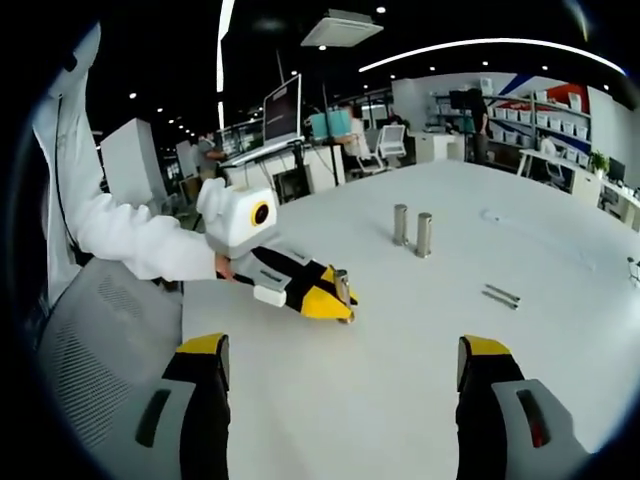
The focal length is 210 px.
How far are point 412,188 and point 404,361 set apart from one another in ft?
1.68

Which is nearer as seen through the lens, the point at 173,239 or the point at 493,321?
the point at 493,321

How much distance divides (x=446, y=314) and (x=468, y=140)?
170.84 inches

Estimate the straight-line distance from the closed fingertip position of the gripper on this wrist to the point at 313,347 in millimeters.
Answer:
86

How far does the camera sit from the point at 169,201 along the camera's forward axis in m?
3.72

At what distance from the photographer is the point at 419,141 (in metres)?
3.12

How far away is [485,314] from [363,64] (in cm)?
598.7

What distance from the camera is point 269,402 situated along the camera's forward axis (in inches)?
5.70

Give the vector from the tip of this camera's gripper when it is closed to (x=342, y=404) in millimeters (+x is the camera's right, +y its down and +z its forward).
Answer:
(3, 71, 14)

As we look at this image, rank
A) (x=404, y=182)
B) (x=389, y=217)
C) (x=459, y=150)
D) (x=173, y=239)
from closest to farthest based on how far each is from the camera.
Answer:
(x=173, y=239)
(x=389, y=217)
(x=404, y=182)
(x=459, y=150)

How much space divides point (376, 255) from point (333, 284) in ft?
0.40

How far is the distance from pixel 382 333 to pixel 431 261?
0.14 m

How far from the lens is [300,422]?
0.13 m

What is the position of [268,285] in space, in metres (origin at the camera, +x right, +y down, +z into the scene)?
(-0.061, 0.038, 0.191)

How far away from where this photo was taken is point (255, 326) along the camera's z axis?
228 mm

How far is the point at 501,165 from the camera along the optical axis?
3492 mm

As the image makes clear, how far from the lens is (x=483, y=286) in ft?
0.72

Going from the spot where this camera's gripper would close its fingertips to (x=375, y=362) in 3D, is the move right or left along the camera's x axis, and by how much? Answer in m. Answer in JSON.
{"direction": "right", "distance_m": 0.034}

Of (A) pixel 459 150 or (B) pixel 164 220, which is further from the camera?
(A) pixel 459 150

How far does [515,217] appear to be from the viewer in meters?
0.34

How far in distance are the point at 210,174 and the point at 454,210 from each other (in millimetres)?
3748

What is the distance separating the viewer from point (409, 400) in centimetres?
13.1

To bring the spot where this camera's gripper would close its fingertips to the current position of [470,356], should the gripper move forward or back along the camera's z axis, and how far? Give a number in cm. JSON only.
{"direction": "back", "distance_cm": 4.8}

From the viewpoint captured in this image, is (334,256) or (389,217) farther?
(389,217)

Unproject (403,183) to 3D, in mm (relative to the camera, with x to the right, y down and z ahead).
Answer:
(216, -190, 616)

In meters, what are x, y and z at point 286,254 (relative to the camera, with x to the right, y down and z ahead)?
(-0.053, 0.011, 0.235)

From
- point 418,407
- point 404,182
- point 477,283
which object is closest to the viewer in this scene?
point 418,407
